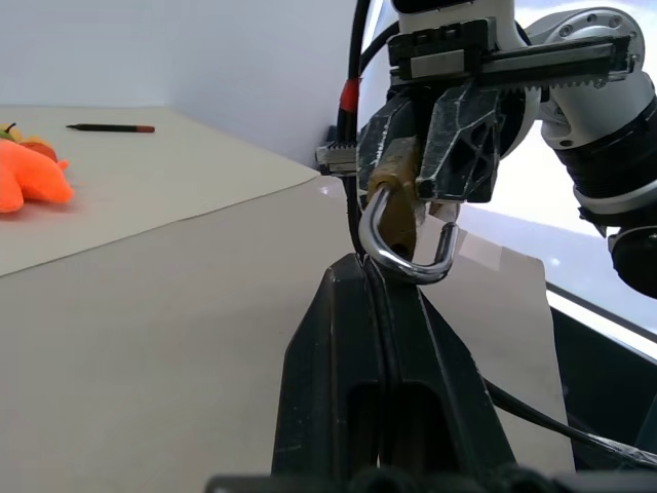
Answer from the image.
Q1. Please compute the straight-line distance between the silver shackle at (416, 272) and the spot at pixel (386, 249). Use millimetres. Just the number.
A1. 7

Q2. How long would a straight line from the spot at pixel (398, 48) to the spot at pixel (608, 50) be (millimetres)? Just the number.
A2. 68

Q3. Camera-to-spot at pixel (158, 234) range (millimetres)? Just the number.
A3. 390

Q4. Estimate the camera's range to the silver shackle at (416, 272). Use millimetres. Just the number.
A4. 75

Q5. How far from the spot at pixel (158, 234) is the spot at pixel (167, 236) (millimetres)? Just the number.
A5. 9

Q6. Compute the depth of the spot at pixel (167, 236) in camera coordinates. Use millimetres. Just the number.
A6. 391

